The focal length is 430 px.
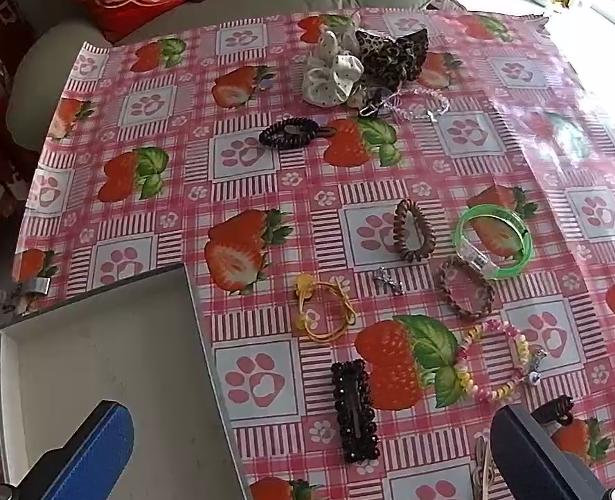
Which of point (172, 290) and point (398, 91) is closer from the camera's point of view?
point (172, 290)

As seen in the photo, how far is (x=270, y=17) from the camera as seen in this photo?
0.61 meters

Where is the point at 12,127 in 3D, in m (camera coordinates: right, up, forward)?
(-0.580, 0.252, 0.673)

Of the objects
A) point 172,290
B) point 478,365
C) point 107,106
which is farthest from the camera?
point 107,106

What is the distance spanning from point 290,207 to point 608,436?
0.37 meters

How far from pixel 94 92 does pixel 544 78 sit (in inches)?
25.75

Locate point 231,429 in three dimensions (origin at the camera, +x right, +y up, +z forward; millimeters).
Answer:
(-58, -135, 299)

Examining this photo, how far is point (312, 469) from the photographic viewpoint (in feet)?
0.97

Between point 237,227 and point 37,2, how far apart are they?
146.2cm

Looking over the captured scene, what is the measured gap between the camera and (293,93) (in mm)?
505

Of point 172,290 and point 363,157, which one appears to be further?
point 363,157

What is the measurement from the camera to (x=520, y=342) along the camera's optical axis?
1.079 ft

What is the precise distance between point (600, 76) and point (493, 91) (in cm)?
147.5

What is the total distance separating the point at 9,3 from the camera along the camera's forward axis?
1.05m

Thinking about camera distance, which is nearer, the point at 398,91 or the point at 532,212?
the point at 532,212

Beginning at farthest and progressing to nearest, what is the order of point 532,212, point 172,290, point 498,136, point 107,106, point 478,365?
point 107,106 → point 498,136 → point 532,212 → point 172,290 → point 478,365

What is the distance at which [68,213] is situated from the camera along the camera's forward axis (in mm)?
439

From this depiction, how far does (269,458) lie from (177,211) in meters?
0.26

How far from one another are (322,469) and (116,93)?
545 millimetres

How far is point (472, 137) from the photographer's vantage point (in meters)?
0.46

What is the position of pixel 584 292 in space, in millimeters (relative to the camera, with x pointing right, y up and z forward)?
(269, -36, 350)

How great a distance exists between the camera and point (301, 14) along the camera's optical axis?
1.990 feet

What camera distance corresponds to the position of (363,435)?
30.0cm
